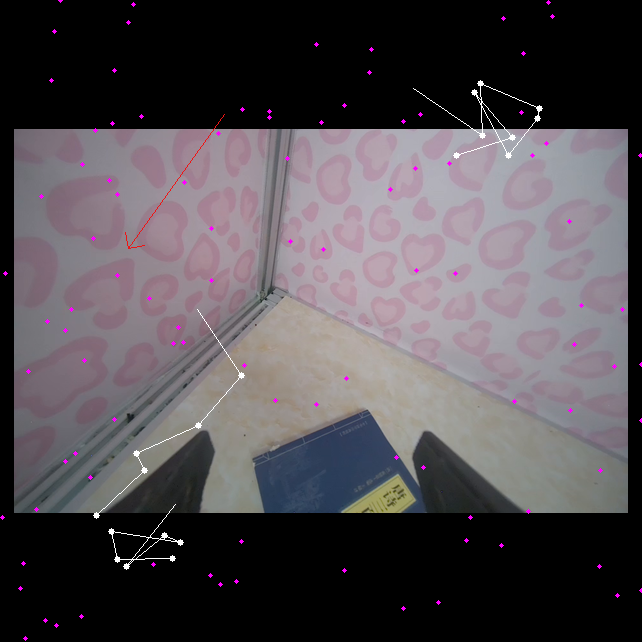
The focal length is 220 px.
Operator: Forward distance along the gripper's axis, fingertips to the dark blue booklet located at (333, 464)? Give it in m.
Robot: 0.107
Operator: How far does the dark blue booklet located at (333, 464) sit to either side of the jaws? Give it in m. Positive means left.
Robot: -0.028
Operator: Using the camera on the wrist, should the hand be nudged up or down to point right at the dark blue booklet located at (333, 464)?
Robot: down
